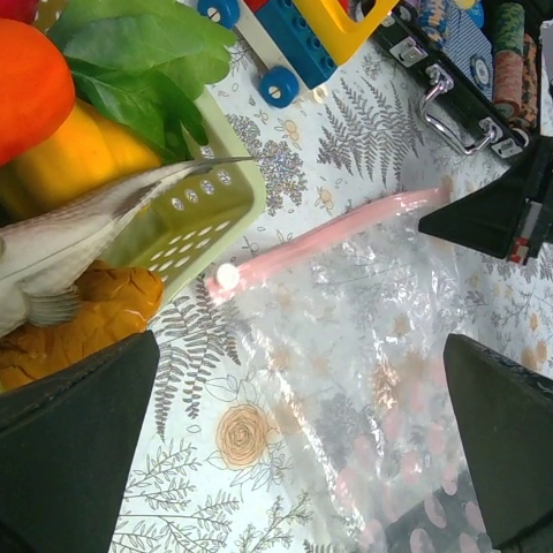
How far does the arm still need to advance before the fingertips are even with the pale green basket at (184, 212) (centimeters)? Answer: 13.1 cm
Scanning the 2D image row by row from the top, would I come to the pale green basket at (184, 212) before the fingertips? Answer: Yes
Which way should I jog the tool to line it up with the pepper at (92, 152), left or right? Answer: Left
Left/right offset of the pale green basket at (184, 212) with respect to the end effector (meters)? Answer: 0.066 m to the left
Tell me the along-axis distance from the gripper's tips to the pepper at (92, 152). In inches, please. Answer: 3.4 in
